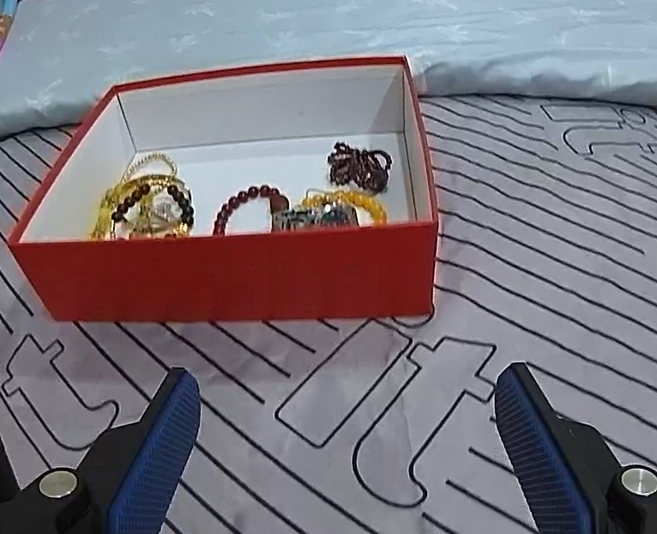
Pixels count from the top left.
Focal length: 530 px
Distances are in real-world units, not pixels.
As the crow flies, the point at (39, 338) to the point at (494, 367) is 26.0cm.
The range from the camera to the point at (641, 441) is 21.0cm.
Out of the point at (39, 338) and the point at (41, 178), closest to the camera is the point at (39, 338).
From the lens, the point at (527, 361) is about 25.1cm away.
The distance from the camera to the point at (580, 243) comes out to 30.0cm.
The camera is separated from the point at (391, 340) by 26.9cm.
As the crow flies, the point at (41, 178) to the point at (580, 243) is 42.2cm.
